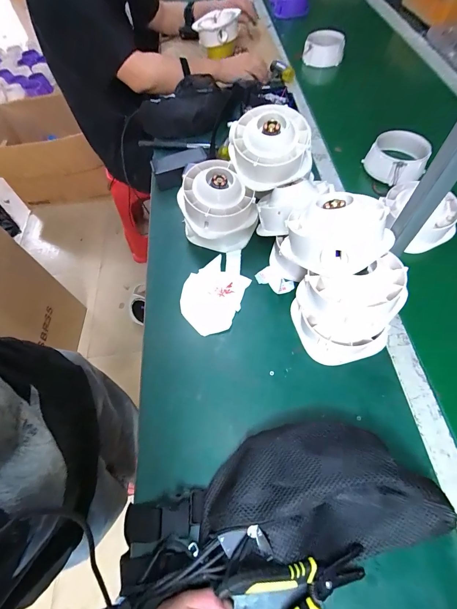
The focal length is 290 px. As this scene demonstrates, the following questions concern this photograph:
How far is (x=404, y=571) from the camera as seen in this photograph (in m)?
0.333

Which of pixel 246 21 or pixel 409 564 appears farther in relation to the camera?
pixel 246 21

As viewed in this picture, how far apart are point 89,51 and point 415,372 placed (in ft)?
3.398

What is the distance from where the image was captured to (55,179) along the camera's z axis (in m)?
1.430

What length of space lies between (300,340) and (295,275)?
128mm

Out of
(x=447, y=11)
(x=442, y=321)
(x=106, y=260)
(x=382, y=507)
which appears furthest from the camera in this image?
(x=106, y=260)

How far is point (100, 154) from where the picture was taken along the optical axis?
41.80 inches

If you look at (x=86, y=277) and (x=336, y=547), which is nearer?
(x=336, y=547)

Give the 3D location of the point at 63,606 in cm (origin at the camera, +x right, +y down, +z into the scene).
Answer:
(-50.8, 93.2, 89.6)

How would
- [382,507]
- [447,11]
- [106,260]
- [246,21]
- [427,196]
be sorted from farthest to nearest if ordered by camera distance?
[106,260]
[246,21]
[447,11]
[427,196]
[382,507]

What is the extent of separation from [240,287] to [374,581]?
422 mm

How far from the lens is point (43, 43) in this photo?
2.577 feet

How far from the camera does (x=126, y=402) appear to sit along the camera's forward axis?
0.775 metres

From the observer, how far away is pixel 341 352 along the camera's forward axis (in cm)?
44.3

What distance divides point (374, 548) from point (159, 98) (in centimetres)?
96.6

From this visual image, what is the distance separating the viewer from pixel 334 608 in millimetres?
319

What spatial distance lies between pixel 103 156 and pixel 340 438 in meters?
1.164

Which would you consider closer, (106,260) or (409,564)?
(409,564)

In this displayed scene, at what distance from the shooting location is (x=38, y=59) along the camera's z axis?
5.962 ft

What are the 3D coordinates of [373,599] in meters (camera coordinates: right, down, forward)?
(0.159, 0.325, 0.319)

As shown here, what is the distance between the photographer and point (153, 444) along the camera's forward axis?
1.332 feet

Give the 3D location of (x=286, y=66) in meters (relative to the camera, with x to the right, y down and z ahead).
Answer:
(0.164, -0.673, 0.819)

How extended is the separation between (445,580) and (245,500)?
9.58 inches
